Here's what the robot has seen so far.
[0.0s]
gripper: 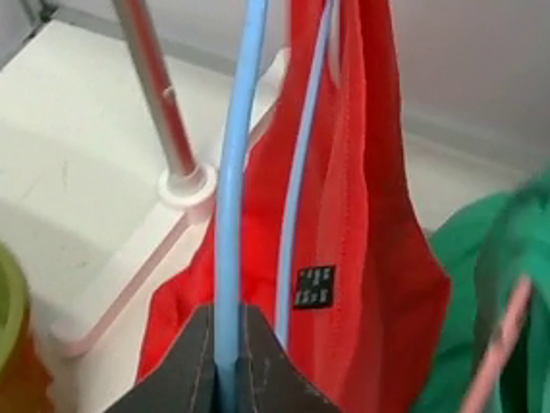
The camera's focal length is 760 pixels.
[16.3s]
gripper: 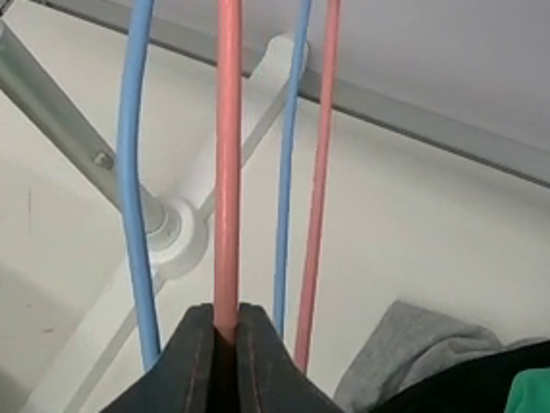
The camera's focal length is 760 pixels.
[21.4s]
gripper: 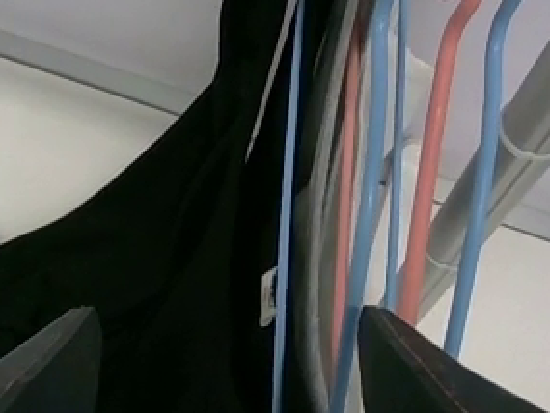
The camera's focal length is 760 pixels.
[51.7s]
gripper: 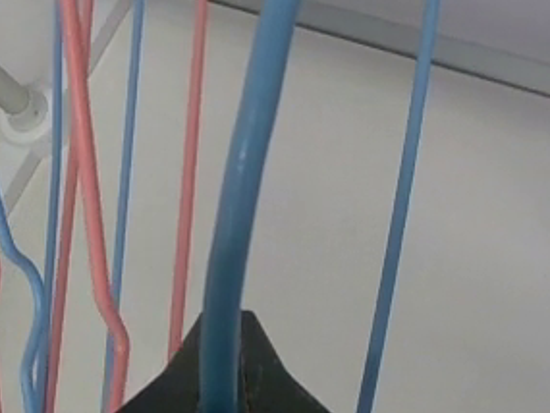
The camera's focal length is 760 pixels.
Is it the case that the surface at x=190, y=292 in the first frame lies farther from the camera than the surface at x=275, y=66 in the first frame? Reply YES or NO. NO
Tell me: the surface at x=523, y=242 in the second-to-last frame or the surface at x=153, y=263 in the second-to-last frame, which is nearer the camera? The surface at x=153, y=263 in the second-to-last frame
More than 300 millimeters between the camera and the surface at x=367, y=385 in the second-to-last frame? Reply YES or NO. NO
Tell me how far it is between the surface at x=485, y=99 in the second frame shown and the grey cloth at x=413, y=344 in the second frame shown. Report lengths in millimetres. 173 millimeters
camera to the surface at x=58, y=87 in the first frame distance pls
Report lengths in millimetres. 809 millimeters
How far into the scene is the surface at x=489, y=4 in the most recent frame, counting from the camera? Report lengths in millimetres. 522 millimeters
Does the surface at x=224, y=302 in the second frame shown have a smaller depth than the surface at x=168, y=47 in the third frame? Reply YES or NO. YES
